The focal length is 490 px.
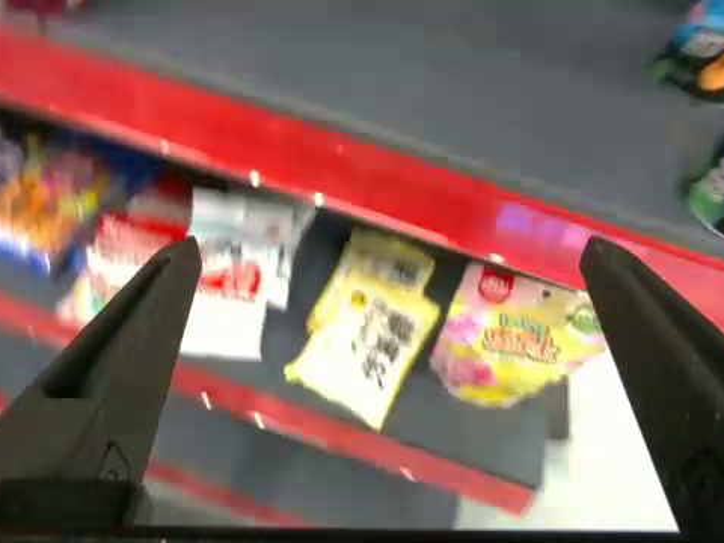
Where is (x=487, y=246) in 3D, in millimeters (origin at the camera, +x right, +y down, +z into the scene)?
(69, -13, 275)

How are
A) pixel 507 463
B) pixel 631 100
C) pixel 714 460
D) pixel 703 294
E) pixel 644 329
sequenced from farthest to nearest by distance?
1. pixel 507 463
2. pixel 631 100
3. pixel 703 294
4. pixel 644 329
5. pixel 714 460

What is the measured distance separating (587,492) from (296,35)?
120.8 centimetres

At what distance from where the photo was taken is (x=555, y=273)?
276 millimetres

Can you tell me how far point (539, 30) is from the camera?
38.2cm

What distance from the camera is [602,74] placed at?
35.2 cm

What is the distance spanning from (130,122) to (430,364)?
492mm

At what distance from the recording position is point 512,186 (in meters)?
0.260

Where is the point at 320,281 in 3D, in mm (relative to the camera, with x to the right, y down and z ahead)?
(-60, 16, 726)

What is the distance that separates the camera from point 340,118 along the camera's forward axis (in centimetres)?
27.0

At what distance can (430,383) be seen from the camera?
25.92 inches

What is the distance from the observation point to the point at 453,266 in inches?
30.10

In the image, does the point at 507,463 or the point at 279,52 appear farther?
the point at 507,463

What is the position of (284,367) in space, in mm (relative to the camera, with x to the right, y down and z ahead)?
(-99, 125, 638)

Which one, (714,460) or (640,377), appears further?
(640,377)

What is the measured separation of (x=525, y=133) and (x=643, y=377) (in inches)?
8.59

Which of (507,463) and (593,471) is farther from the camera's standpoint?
(593,471)

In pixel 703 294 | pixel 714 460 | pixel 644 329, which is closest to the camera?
pixel 714 460

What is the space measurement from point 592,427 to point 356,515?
68.4 cm

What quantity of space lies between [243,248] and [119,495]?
62.8 centimetres

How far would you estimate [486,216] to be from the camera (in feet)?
0.879

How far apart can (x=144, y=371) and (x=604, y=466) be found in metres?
1.341

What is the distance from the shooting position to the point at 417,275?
730mm
